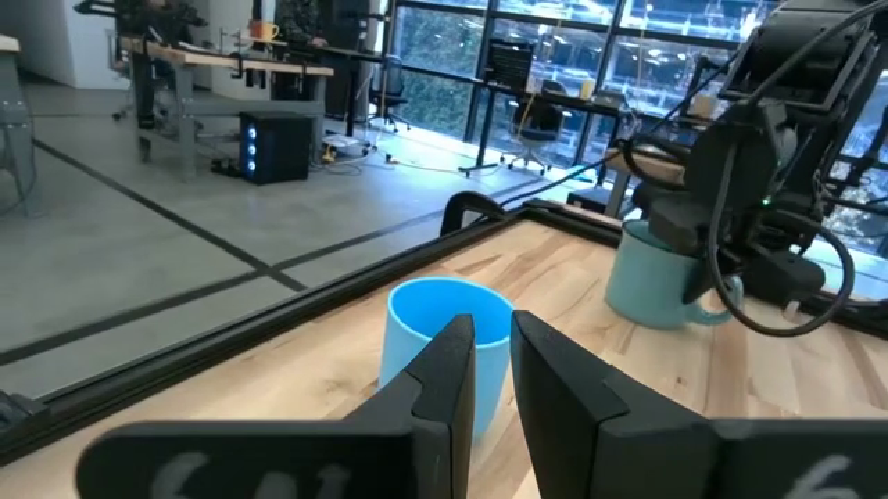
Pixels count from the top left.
Q1. After trading the spots of the cup @ (430,298) and the blue mug @ (652,270), which way would the cup @ (430,298) have moved in the picture, right or left?
A1. right

Q2. If the cup @ (430,298) is ranked as more distant from the camera than the blue mug @ (652,270), is that ranking correct or wrong?
A2. wrong

Q3. Viewed from the camera, which direction does the blue mug @ (652,270) move if it trades places with the cup @ (430,298): left or right?
A3. left

Q4. Pulled directly away from the camera, would the cup @ (430,298) lead the way ahead of the blue mug @ (652,270)?
A4. no

